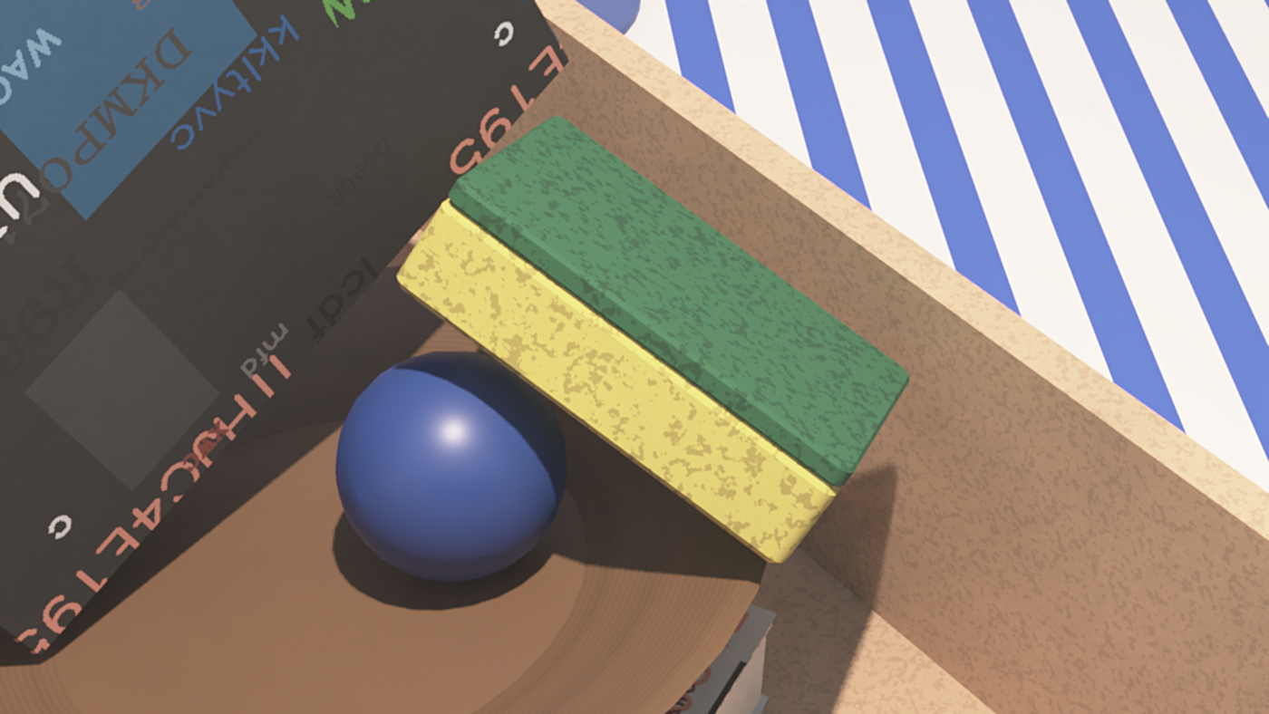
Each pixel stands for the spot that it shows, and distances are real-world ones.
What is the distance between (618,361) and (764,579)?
6.17 inches

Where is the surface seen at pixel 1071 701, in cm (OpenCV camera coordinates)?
(11.1, 8.8, 63.4)

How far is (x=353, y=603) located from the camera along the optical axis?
0.614 m

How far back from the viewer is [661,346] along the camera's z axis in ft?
1.821

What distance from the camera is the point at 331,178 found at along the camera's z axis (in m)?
0.600

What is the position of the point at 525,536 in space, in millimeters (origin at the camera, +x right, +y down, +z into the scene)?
(-26, 43, 594)

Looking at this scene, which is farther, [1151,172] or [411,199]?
[1151,172]

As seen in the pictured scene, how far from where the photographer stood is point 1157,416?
580 millimetres

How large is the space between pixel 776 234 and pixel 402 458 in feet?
0.420

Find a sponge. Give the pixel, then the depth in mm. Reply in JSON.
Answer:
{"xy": [655, 333], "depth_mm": 554}

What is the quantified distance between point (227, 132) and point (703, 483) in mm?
134

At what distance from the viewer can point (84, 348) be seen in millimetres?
567

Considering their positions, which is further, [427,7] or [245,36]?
[427,7]

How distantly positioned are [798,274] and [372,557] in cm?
13.3

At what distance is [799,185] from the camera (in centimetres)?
64.2

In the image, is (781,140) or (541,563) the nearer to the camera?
(541,563)

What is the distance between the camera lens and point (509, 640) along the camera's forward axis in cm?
59.5

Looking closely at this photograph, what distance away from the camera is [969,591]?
2.131ft
